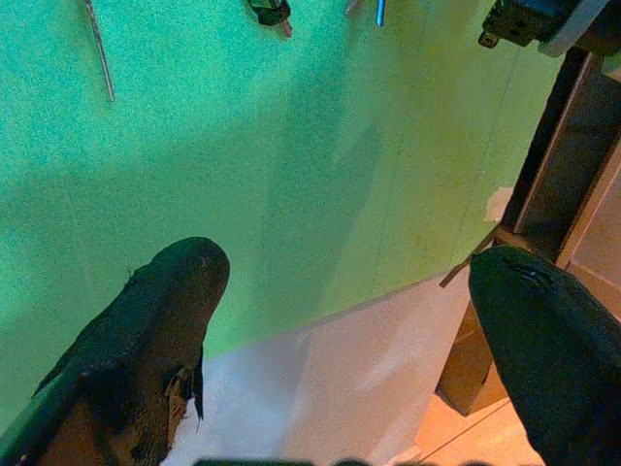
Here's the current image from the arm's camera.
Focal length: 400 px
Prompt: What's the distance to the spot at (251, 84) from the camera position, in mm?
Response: 243mm

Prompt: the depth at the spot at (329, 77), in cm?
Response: 26.9cm

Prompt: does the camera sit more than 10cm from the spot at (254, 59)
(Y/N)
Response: Y

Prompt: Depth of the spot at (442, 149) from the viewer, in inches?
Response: 14.7in

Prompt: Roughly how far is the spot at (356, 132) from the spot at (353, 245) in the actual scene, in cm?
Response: 11.2cm

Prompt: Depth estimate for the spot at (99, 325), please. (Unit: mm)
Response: 64mm

